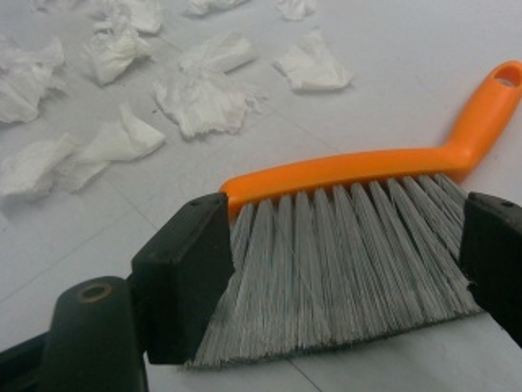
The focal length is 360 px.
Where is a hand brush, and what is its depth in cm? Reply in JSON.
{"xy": [346, 278], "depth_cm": 11.8}
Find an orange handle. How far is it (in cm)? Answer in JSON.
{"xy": [452, 159], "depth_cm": 16.8}
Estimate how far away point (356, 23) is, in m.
0.264
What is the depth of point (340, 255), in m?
0.127
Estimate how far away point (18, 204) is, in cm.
16.1
